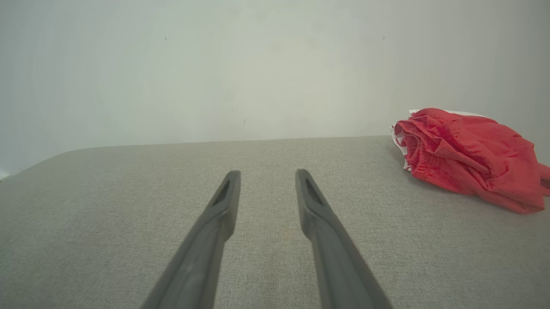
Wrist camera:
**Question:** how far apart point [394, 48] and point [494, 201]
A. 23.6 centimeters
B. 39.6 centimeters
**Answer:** B

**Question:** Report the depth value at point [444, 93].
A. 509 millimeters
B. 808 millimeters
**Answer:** A

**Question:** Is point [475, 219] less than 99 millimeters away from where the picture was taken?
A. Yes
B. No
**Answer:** B

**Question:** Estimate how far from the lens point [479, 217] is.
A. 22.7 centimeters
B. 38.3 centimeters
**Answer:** A

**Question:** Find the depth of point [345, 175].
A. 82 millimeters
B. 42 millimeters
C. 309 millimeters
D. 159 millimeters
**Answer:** C

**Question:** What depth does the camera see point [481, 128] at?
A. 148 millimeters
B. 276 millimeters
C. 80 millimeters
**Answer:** B

